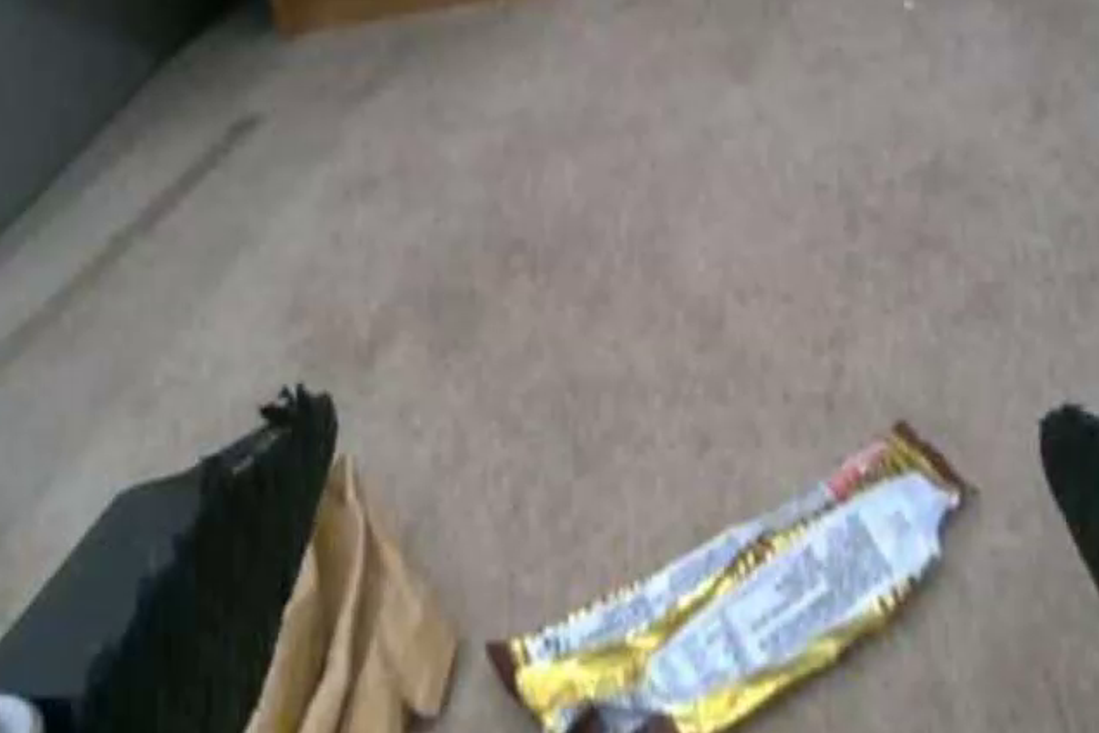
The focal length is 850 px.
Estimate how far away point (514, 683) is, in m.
0.338
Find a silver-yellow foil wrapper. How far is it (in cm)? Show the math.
Location: (641, 678)
Opposite edges: (541, 728), (967, 498)
Span in the image = √((967 - 541)² + (728 - 498)²) = 484 px
True span ≈ 19.7 cm
Distance from the camera = focal length × true span / span in the image = 850 × 19.7 / 484 = 34.6 cm
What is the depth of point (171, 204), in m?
0.829
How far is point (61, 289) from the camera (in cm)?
75.4
